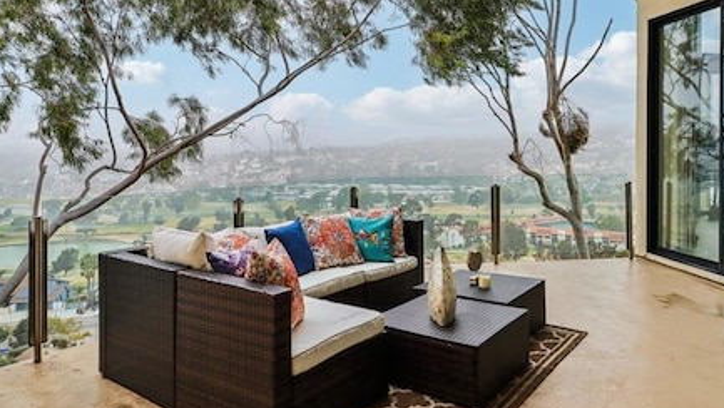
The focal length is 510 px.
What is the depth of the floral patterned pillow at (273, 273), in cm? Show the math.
Endpoints: (250, 252), (305, 312)
Physical size ≈ 35.2 cm
Size in pixels = √((305 − 250)² + (312 − 252)²) = 81 px
Distance = focal length × physical size ÷ size in pixels = 510 × 35.2 ÷ 81 = 221.6 cm
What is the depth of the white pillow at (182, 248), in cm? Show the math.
Endpoints: (151, 236), (213, 248)
Physical size ≈ 31.0 cm
Size in pixels = √((213 − 151)² + (248 − 236)²) = 63 px
Distance = focal length × physical size ÷ size in pixels = 510 × 31.0 ÷ 63 = 251.0 cm
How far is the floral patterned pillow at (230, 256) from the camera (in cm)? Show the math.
Endpoints: (208, 251), (259, 251)
Physical size ≈ 23.4 cm
Size in pixels = 259 − 208 = 51 px
Distance = focal length × physical size ÷ size in pixels = 510 × 23.4 ÷ 51 = 234.0 cm
